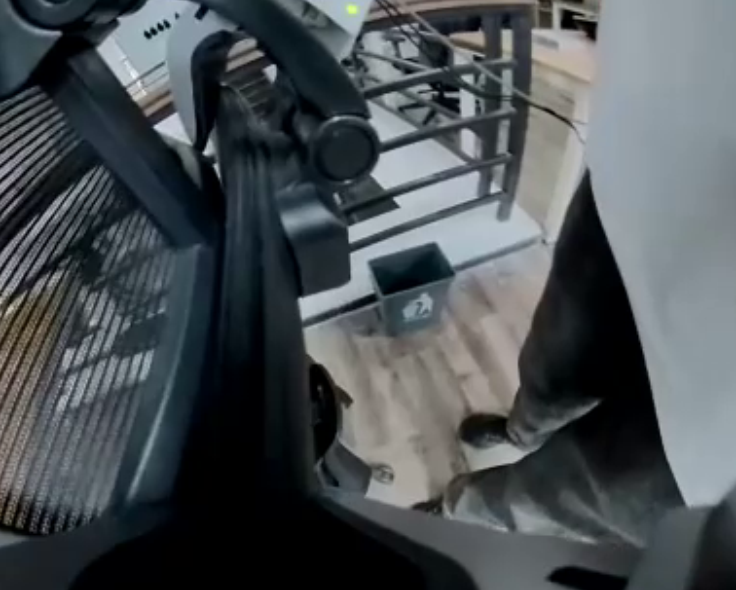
How much distance separates the camera from pixel (x=509, y=450)?
[A] 0.892 meters
[B] 2.022 meters
[C] 1.343 meters
[A] 0.892 meters

How far does pixel (x=423, y=400) lie from the point of view of this shot?
[A] 1.023 meters
[B] 0.651 meters
[A] 1.023 meters

I'd like the distance from the camera to pixel (x=507, y=331).
[A] 1.150 meters
[B] 1.795 meters
[C] 2.801 meters
[D] 4.370 meters
[A] 1.150 meters

